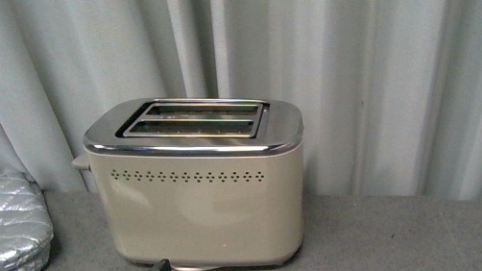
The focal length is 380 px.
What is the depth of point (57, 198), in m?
0.651
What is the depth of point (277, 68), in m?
0.611
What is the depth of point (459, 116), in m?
0.619
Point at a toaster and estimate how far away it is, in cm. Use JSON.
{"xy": [199, 177], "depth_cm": 41.4}
